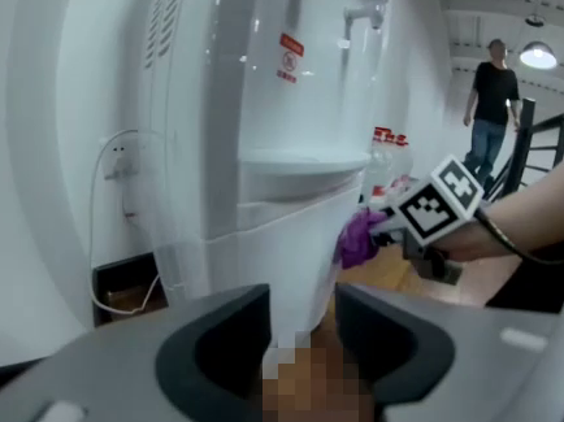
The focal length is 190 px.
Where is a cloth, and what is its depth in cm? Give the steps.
Pixel: (356, 239)
Endpoints: (351, 266), (368, 207)
Span in the image = sqrt((368 - 351)^2 + (266 - 207)^2) = 61 px
Actual span ≈ 10.6 cm
Distance = focal length * actual span / span in the image = 190 * 10.6 / 61 = 33.0 cm
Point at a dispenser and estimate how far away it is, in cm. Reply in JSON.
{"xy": [256, 92], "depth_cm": 15.6}
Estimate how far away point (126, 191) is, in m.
0.399
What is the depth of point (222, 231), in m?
0.139
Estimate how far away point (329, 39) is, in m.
0.200
